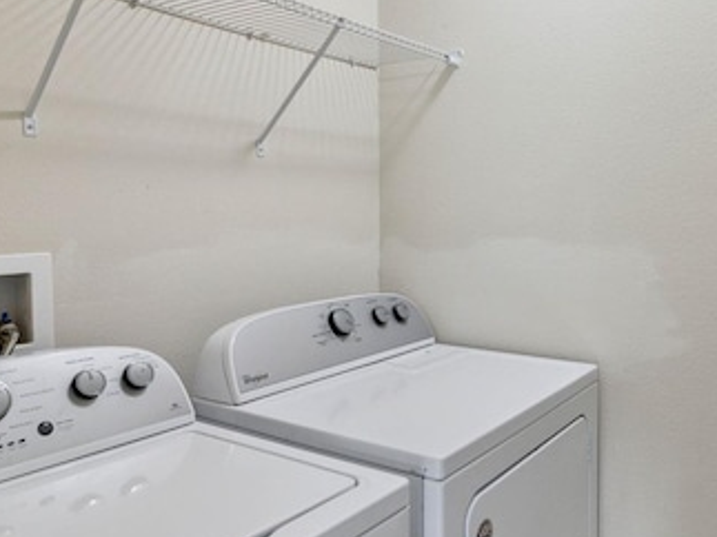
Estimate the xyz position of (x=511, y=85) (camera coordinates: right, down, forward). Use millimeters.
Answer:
(456, -546, 1804)

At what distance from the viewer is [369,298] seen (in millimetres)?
1909

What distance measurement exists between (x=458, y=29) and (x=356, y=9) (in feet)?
1.20

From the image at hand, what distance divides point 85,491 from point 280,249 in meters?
0.90

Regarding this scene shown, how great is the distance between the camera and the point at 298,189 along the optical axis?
6.38 ft

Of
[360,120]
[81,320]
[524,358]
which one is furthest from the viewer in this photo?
[360,120]

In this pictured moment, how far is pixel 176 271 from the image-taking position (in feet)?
5.50

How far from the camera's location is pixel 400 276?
84.4 inches

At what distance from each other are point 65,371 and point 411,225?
3.67ft

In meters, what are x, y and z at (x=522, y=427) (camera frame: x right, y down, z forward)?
(0.35, 0.34, 1.34)

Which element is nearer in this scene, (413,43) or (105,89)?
(105,89)

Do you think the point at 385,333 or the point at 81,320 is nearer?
the point at 81,320

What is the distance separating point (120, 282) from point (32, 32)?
558mm

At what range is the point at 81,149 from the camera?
1497 millimetres

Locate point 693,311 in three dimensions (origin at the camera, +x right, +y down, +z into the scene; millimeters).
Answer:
(850, 111, 1504)

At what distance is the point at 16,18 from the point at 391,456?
114 centimetres

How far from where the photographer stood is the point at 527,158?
1.79 m

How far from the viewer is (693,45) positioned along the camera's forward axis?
1.45 metres

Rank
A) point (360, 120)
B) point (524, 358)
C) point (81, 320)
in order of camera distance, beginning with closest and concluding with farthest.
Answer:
point (81, 320) < point (524, 358) < point (360, 120)

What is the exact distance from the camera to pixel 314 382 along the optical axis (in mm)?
1654

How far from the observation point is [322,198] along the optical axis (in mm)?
2019

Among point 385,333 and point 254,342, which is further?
point 385,333

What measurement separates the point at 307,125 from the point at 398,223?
440 millimetres
